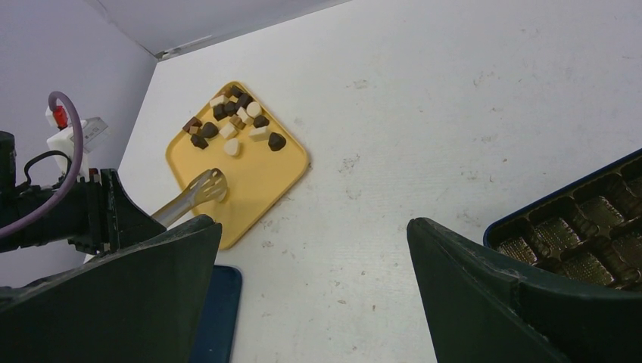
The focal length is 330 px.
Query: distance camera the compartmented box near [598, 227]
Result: The depth is 0.289 m.
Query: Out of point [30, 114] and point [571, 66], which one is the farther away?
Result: Point [30, 114] sits farther back.
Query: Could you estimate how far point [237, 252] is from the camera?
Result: Somewhere near 0.519 m.
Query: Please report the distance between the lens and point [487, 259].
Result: About 0.092 m.
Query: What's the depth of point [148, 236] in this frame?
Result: Approximately 0.430 m.
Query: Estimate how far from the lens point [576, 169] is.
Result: It's roughly 0.355 m from the lens.
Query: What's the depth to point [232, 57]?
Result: 0.733 m or so.
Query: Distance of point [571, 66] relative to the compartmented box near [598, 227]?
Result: Somewhere around 0.221 m.
